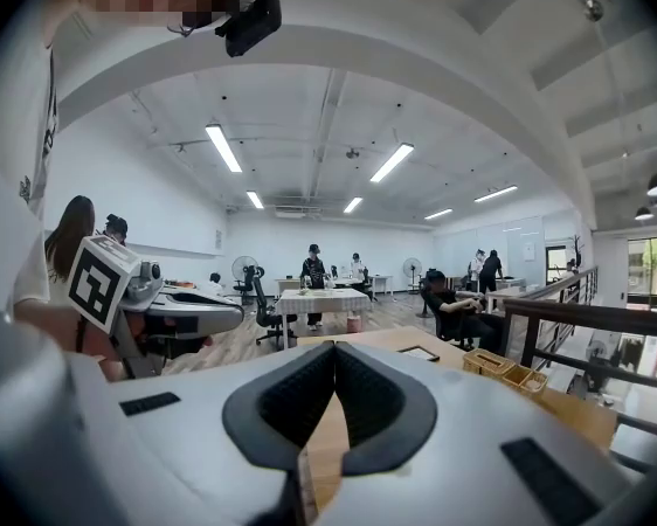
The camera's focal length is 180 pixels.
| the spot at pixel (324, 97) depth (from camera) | 2000mm. |
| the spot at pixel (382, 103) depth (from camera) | 2214mm. |
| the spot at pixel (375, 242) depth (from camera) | 6529mm. |
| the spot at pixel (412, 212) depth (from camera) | 6550mm. |
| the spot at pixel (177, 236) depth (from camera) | 3286mm. |
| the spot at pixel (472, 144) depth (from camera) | 2765mm. |
